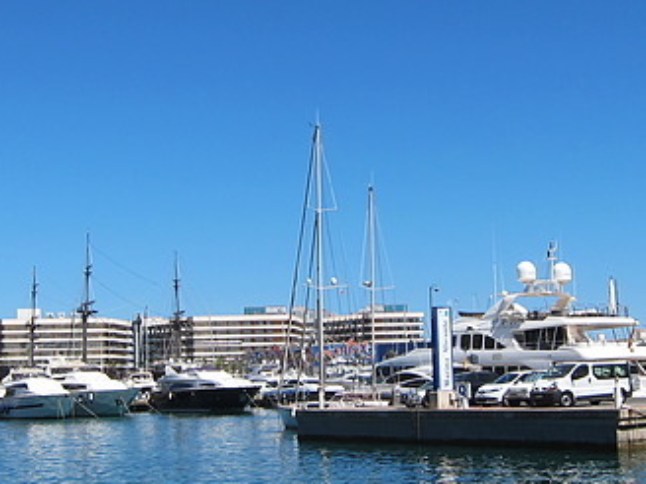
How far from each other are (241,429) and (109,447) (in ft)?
46.5

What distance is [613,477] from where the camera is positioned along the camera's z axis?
1240 inches

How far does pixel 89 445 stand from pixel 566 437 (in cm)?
2761

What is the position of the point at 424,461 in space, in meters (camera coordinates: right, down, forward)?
(3.66, 7.90, 39.32)

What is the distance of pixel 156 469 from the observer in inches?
1590

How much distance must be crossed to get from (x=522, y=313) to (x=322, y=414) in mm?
21904

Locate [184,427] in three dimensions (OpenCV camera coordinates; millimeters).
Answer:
(-9113, 12311, 72859)

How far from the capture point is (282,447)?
50.2 m

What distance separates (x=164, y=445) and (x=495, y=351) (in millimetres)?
23053

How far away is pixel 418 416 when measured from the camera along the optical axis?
45.7 metres

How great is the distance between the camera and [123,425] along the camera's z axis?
8025 cm

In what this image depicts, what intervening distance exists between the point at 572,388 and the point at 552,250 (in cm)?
2808

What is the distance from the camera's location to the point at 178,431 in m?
68.0

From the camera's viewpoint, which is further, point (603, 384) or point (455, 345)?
point (455, 345)

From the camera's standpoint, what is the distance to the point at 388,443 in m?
46.9

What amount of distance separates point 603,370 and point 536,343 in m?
15.6

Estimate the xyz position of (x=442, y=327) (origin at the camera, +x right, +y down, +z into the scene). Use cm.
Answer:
(518, 373, 4743)

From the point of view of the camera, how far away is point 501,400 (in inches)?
1843

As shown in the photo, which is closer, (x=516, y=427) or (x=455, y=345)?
(x=516, y=427)

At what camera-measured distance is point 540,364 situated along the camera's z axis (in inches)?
2522
